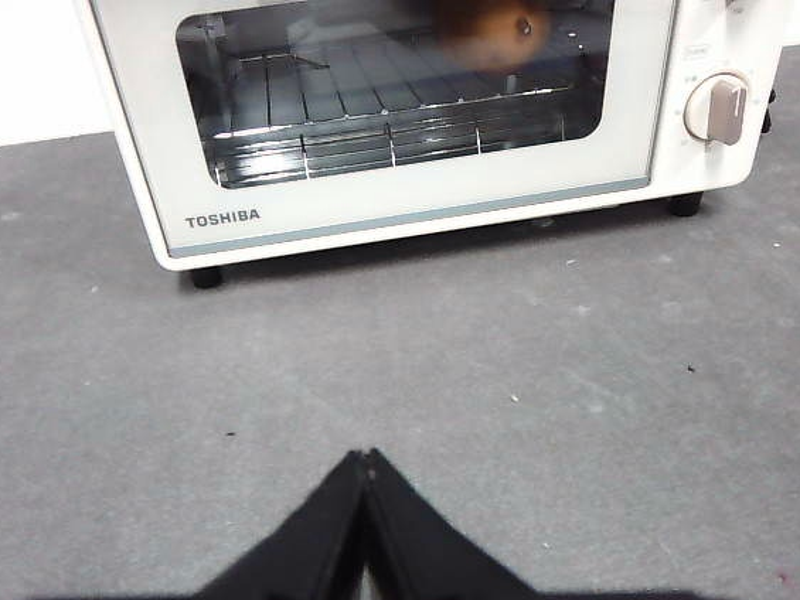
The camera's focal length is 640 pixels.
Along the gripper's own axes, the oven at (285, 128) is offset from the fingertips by 0.043 m left, 0.057 m up and 0.261 m forward.
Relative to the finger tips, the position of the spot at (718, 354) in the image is higher.
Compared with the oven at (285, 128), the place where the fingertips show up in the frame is lower.
